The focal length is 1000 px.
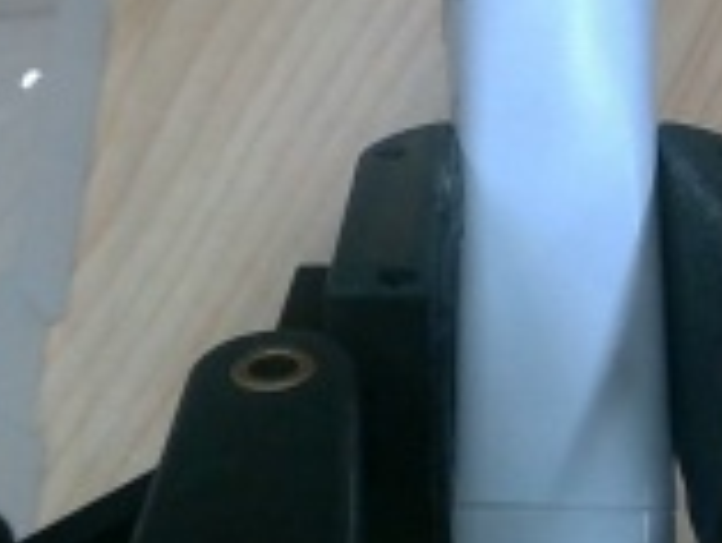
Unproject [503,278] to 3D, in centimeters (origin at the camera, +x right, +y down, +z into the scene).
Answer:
(1.4, 0.1, 9.6)

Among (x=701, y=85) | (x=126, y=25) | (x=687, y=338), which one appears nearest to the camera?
(x=687, y=338)

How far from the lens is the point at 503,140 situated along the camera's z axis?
0.101 metres

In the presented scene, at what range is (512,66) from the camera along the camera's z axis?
0.105 metres

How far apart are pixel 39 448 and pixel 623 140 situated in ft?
0.382

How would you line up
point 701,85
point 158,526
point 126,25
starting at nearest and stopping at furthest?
point 158,526, point 701,85, point 126,25

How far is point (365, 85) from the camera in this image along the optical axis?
7.63 inches

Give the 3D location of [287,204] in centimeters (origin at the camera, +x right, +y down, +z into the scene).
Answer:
(-1.3, -1.3, 18.5)

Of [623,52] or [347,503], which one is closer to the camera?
[347,503]

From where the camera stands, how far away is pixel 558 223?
96 millimetres

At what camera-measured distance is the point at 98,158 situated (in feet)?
0.645

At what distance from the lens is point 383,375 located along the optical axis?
0.080 m

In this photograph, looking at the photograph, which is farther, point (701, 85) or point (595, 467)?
point (701, 85)

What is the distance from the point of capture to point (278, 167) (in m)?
0.189

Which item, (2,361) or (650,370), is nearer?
(650,370)

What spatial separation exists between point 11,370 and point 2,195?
3.6 cm

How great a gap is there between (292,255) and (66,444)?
0.158 ft

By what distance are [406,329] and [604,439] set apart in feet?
0.080

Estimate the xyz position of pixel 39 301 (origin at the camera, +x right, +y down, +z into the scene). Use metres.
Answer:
(-0.056, 0.005, 0.185)

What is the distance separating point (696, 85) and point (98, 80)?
118 millimetres

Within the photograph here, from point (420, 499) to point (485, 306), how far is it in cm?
2.0

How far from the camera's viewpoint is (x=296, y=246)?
0.594 ft

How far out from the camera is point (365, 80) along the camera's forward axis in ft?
0.637
